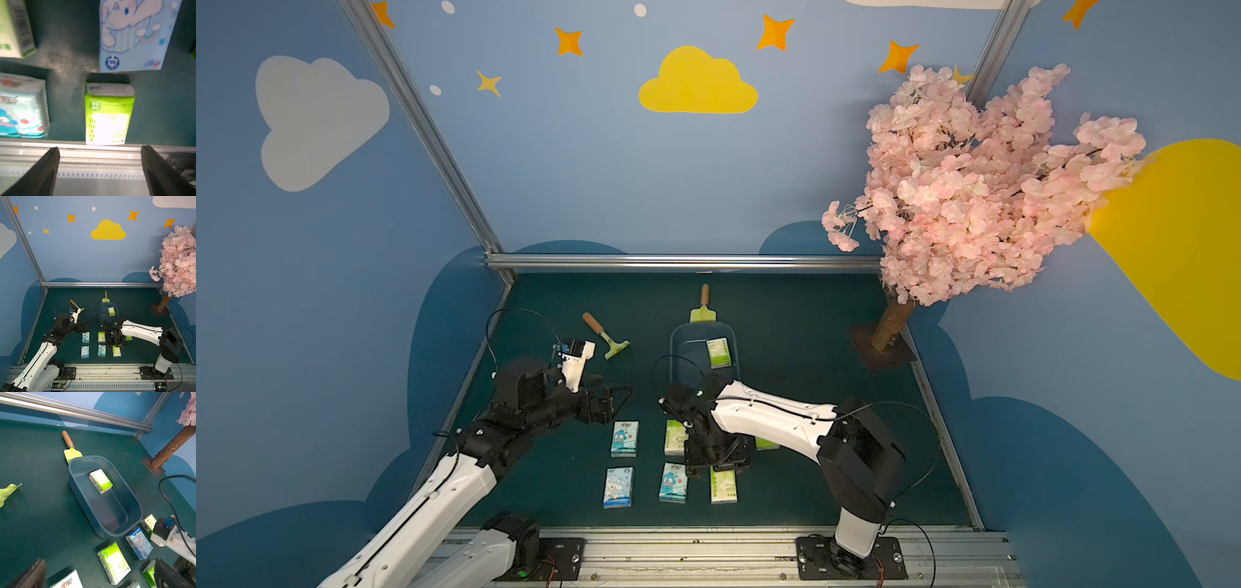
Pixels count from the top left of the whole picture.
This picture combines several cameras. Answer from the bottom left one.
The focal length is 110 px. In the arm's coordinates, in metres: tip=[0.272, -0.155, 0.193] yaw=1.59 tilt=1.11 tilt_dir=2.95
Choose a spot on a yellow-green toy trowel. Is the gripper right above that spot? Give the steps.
Yellow-green toy trowel: at (72, 450)
Spot straight below the gripper: (66, 569)
Error right in the picture ≈ -0.041 m, after correcting for the viewing angle (in raw pixels, the point is right of the landing spot)
Error up in the picture ≈ 0.338 m
Picture right, in the arm's axes = (cos(yaw), sin(yaw)) = (cos(1.59), sin(1.59)) = (-0.019, 1.000)
Picture up, in the arm's axes = (-sin(yaw), cos(yaw)) = (-1.000, -0.019)
Move = error right × picture right + error up × picture up = -0.041 × (-0.019, 1.000) + 0.338 × (-1.000, -0.019) = (-0.337, -0.047) m
Goal = tip + move = (0.272, -0.155) + (-0.337, -0.047) = (-0.065, -0.202) m
Length of the move = √((-0.337)² + (-0.047)²) = 0.340 m
Lined up (within 0.02 m)? 0.340 ≥ 0.02, so no
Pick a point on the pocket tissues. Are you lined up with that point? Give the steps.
Pocket tissues: at (100, 481)
Spot straight below the gripper: (66, 569)
Error right in the picture ≈ 0.065 m
Error up in the picture ≈ 0.228 m
Picture right, in the arm's axes = (cos(yaw), sin(yaw)) = (cos(1.59), sin(1.59)) = (-0.019, 1.000)
Picture up, in the arm's axes = (-sin(yaw), cos(yaw)) = (-1.000, -0.019)
Move = error right × picture right + error up × picture up = 0.065 × (-0.019, 1.000) + 0.228 × (-1.000, -0.019) = (-0.229, 0.061) m
Goal = tip + move = (0.272, -0.155) + (-0.229, 0.061) = (0.043, -0.094) m
Length of the move = √((-0.229)² + 0.061²) = 0.237 m
Lined up (within 0.02 m)? 0.237 ≥ 0.02, so no
